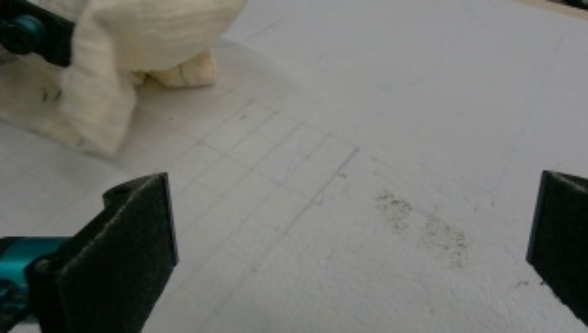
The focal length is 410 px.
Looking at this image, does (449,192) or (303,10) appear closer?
(449,192)

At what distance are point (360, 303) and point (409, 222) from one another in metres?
0.05

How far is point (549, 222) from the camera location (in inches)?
3.49

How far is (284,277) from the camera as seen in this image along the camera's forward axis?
17.7cm

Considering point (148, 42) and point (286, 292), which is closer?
point (286, 292)

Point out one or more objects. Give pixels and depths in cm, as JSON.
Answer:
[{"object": "cloth", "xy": [142, 14], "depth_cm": 21.0}]

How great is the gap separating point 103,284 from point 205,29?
19.0cm

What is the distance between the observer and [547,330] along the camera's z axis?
0.521 feet

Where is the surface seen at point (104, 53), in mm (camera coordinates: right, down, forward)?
(-93, -55, 206)

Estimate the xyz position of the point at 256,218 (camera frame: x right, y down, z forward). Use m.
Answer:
(-0.018, 0.025, 0.200)

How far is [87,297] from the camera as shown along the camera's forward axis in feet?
0.22

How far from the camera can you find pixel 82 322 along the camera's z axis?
2.53 inches

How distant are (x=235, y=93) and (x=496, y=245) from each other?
0.587ft

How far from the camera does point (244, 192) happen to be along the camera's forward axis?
0.697 ft

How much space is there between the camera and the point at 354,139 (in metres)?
0.24

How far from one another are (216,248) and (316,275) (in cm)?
4.7

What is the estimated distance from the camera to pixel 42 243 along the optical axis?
0.253ft

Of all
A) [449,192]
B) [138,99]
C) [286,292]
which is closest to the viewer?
[286,292]
